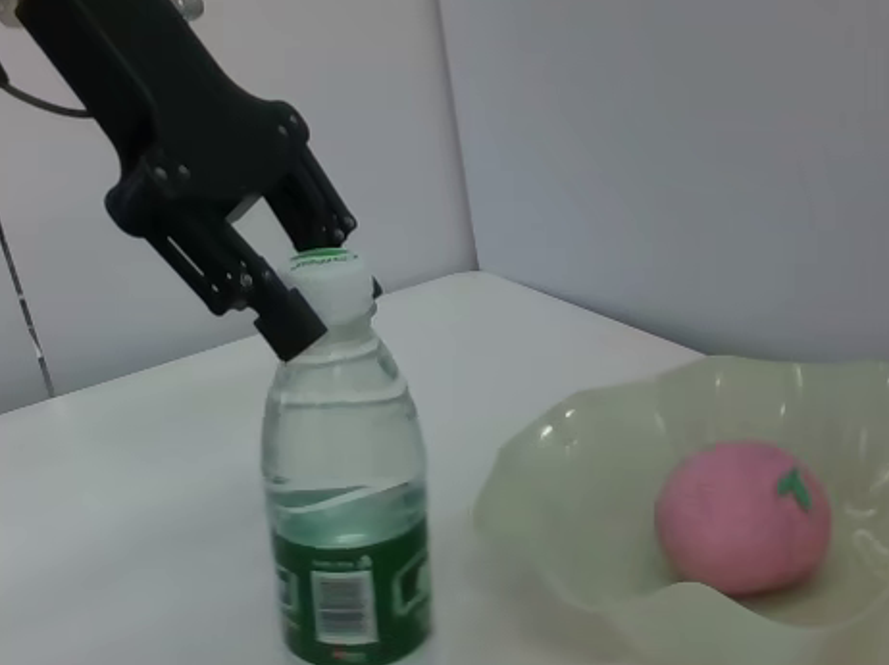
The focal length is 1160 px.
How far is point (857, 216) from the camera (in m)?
0.59
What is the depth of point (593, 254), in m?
0.80
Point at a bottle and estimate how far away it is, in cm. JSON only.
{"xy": [345, 546], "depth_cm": 43.2}
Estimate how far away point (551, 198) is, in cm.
82.8
